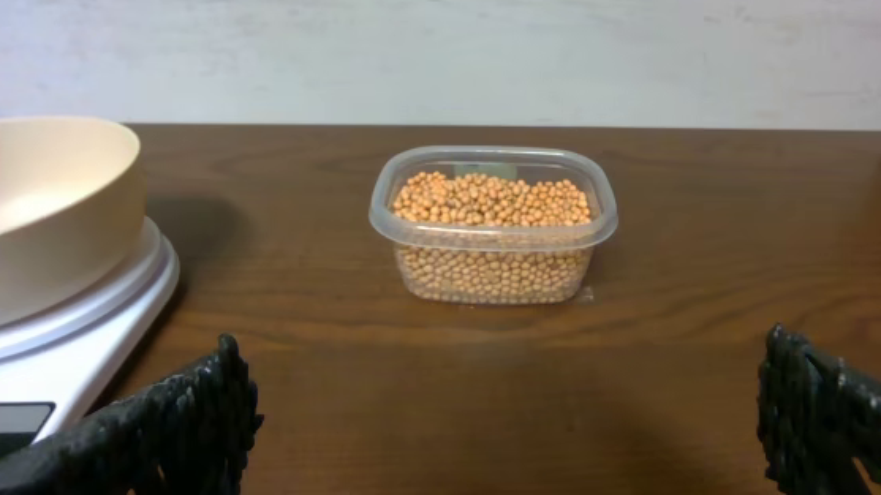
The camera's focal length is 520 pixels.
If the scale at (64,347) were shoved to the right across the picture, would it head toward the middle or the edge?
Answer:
the middle
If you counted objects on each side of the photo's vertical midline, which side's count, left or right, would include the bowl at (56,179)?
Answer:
left
